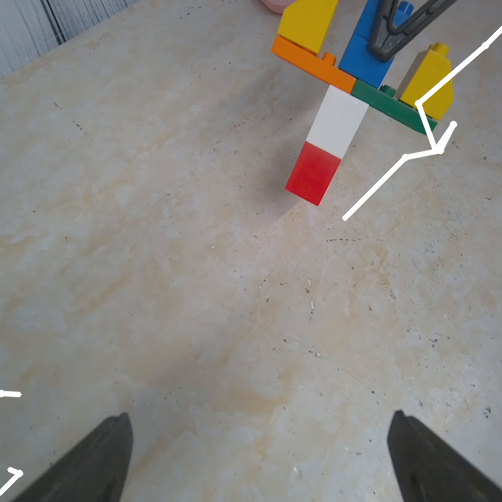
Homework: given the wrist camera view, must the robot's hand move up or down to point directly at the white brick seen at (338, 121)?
up

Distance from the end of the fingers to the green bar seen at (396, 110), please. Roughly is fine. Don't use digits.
nineteen centimetres

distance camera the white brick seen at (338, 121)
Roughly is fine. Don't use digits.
twenty-one centimetres

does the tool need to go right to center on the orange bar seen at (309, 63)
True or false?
true

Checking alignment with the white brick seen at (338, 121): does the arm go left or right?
right

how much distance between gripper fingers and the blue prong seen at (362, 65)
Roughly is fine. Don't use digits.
twenty centimetres

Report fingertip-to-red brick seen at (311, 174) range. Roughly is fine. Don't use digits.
twenty centimetres

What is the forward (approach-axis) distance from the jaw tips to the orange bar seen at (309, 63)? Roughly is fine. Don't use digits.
fifteen centimetres

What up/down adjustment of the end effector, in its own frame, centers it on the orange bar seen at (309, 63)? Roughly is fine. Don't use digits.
up eleven centimetres

